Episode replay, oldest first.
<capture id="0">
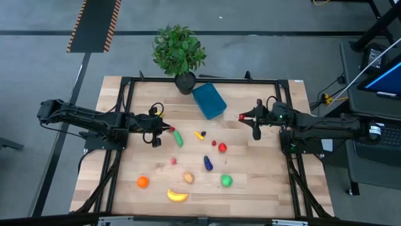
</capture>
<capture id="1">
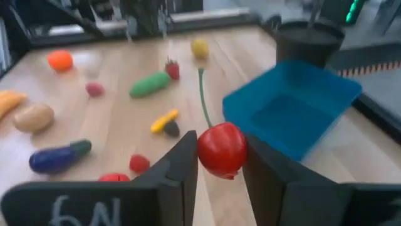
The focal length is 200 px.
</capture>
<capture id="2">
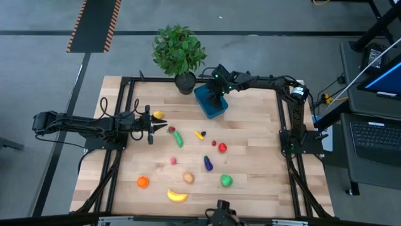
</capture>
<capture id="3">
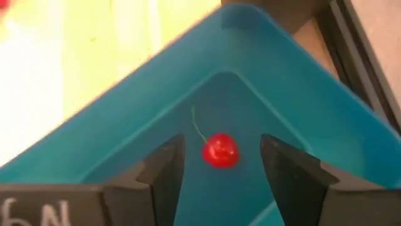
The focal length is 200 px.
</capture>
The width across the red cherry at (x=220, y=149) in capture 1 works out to 25 millimeters.
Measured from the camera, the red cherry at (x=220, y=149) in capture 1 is 95 millimeters away.
